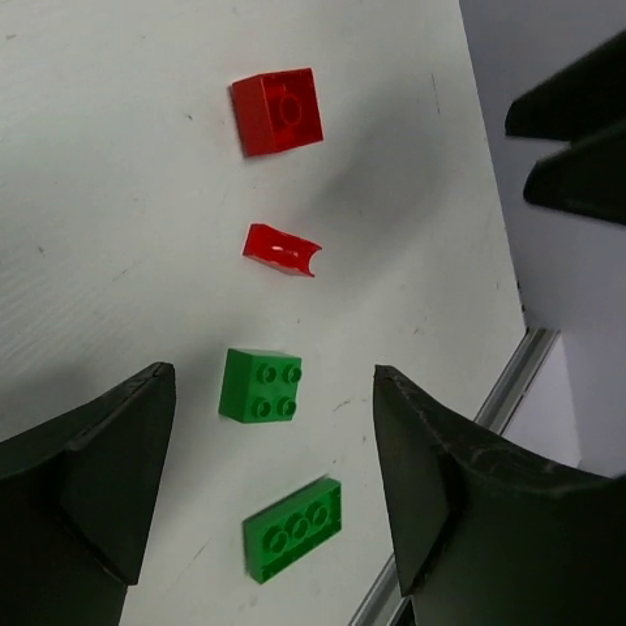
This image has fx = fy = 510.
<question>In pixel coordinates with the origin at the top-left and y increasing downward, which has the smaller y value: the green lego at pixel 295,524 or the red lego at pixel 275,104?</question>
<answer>The red lego</answer>
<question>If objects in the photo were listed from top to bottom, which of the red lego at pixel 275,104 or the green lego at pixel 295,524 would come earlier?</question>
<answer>The red lego</answer>
